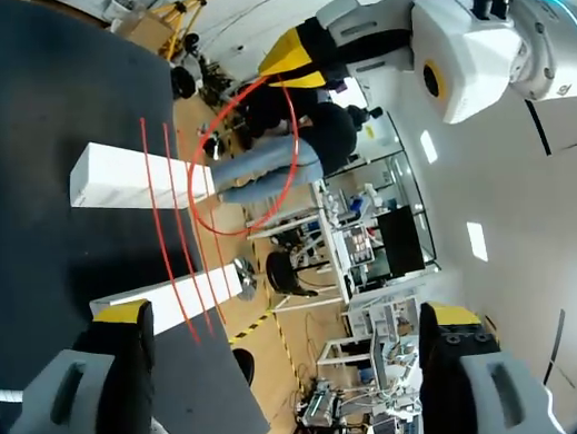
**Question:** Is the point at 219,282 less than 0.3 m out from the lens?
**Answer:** no

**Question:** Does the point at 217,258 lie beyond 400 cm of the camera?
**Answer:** no

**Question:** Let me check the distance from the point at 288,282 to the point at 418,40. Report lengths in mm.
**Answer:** Looks like 1742 mm.

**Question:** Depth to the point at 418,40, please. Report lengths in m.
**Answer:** Its depth is about 0.104 m.

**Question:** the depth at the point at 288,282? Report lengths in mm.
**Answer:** Looks like 1734 mm.

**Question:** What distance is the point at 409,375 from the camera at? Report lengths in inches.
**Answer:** Estimated at 73.5 in.

